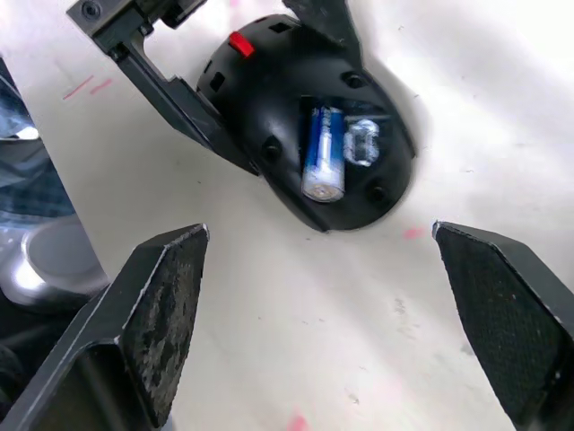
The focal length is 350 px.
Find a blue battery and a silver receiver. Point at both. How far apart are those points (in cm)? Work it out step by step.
Blue battery: at (323, 153), depth ≈ 13.3 cm
Silver receiver: at (361, 144), depth ≈ 13.5 cm
Gap in the image plane ≈ 1.6 cm
Depth gap = 13.5 − 13.3 = 0.2 cm
Distance = √(gap in the image plane² + depth gap²) = √(1.6² + 0.2²) = 1.6 cm
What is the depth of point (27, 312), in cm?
29.8
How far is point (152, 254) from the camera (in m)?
0.070
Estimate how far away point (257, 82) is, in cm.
14.6
